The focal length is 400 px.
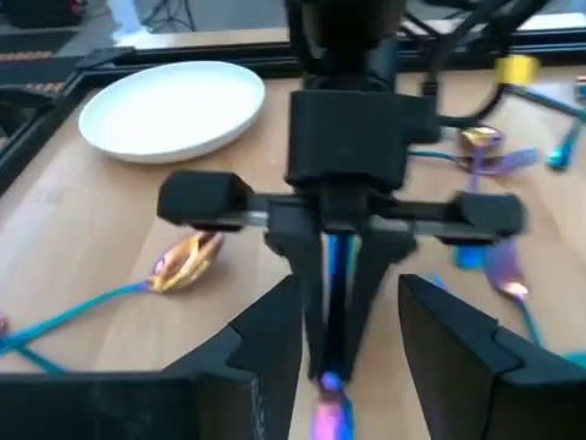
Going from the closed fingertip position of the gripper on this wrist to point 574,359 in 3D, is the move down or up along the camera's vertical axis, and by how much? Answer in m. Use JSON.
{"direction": "down", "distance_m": 0.062}

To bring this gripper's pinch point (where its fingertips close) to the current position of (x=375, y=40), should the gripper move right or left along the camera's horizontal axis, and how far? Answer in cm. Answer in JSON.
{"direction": "right", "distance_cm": 2.4}

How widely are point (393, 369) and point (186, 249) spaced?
0.545 feet

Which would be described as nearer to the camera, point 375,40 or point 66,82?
point 375,40

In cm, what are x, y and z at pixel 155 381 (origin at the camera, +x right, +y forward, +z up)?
(-1.2, 3.5, -1.4)

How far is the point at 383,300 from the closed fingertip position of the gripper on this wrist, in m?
0.166

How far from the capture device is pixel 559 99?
16.47 inches

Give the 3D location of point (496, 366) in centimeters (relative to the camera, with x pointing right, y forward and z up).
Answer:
(3.1, 5.8, -2.2)

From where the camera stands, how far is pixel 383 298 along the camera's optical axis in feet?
0.870

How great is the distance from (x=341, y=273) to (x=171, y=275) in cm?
13.9

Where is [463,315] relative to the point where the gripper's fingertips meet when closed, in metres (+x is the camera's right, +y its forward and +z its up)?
(0.016, -0.032, 0.001)

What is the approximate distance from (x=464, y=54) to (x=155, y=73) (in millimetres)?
386

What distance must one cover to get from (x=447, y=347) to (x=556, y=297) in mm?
231

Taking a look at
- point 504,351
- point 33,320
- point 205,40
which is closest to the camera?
point 504,351

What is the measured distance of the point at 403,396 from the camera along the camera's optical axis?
21.8cm

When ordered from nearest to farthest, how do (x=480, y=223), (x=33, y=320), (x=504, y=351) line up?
(x=504, y=351), (x=480, y=223), (x=33, y=320)

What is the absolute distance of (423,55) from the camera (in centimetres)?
49.0

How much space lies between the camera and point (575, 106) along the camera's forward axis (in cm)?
40.3

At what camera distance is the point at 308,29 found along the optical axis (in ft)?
0.641

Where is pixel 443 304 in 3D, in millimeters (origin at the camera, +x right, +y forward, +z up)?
(32, 82, -18)

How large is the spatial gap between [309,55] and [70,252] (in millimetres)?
246

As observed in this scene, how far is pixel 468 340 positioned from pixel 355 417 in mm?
171

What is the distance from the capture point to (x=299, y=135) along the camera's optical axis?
0.190 m

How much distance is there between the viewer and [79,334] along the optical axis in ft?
0.893

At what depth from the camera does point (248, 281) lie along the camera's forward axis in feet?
0.947

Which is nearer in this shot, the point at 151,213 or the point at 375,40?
the point at 375,40

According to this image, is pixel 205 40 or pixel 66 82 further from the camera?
pixel 205 40
